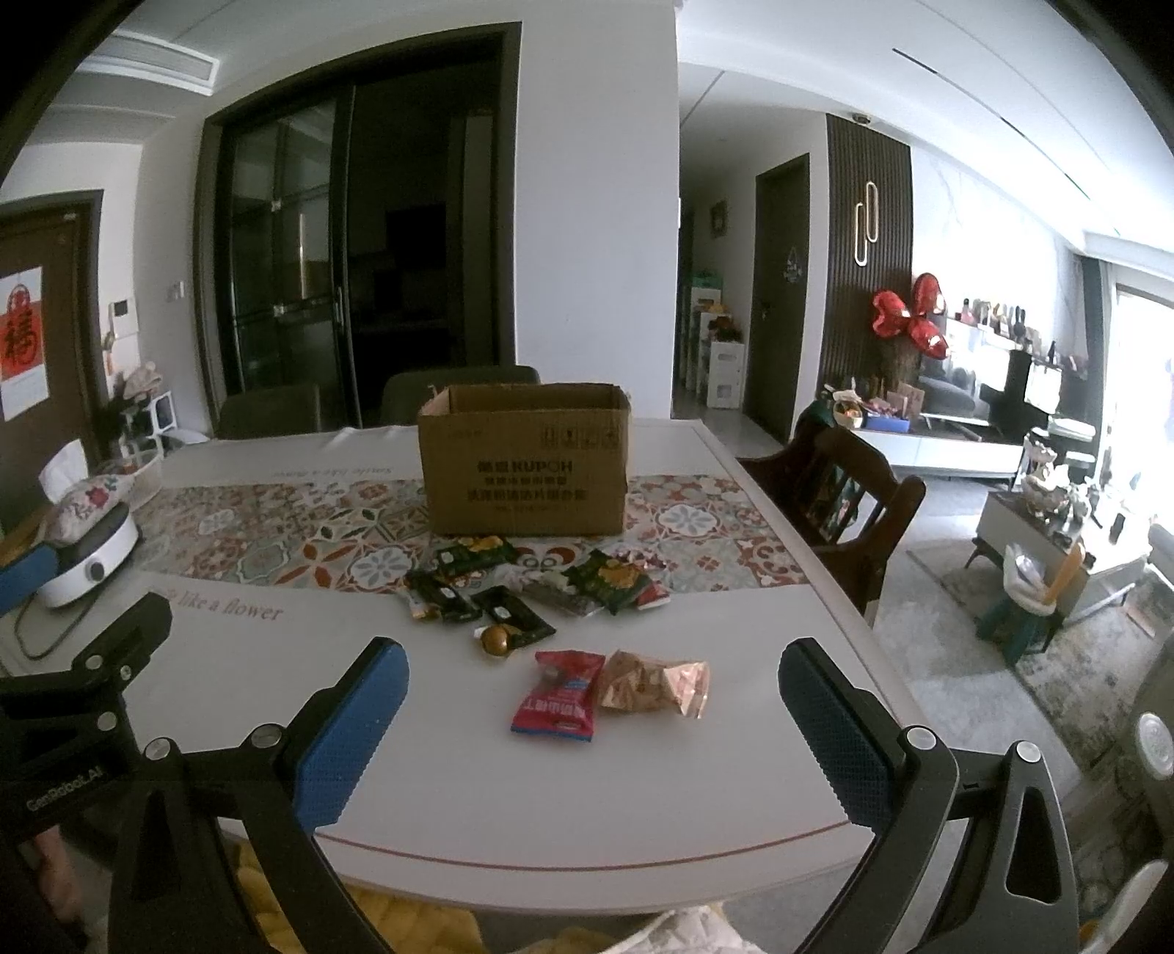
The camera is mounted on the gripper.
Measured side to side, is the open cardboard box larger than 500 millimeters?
No.
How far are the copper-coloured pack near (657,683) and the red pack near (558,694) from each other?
70 millimeters.
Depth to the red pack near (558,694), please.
300 millimeters.
